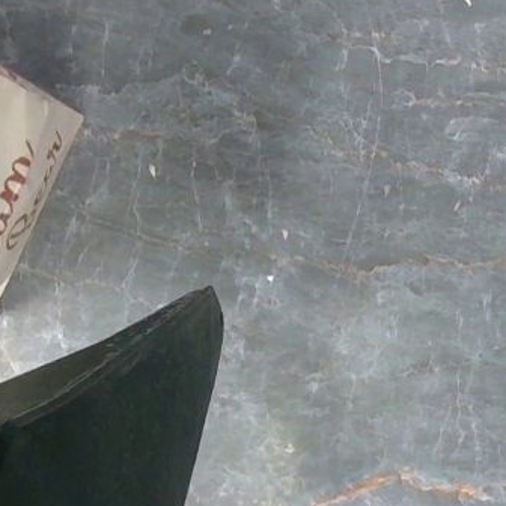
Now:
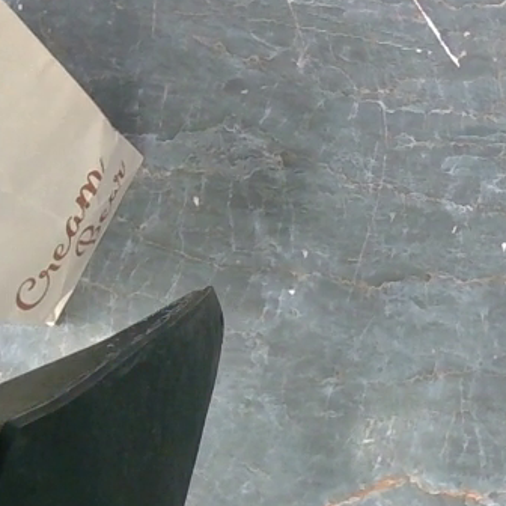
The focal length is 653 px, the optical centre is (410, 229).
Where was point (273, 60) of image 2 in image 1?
out of view
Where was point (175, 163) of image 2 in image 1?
[124, 123]
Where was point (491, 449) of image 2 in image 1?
[487, 443]
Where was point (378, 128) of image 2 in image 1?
[371, 82]
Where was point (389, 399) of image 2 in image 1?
[380, 395]
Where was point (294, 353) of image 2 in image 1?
[274, 346]
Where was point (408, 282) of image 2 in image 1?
[404, 266]
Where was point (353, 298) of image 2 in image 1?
[340, 285]
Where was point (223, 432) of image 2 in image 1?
hidden
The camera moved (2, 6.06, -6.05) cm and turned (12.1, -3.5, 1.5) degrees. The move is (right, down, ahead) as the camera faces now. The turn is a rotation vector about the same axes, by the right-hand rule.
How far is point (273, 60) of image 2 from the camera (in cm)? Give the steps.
Same point in image 1: out of view, so can't triangulate
Depth ~ 41.2 cm
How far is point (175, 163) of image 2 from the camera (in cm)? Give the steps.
Same point in image 1: (124, 123)
Lens distortion: small
Without the rotation = (124, 123) rotated by (-12.1, 3.5, -1.5) degrees = (172, 269)
Shift in y = 269 - 163 = 106 px
Pixels from centre = 269 - 229 = 40 px
Depth = (focal length * move down - pixels from centre * move ahead) / shift = (653 * 6.06 - 40 * (-6.05)) / 106 = (3957.18 - (-242)) / 106 = 4199.18 / 106 = 39.6 cm
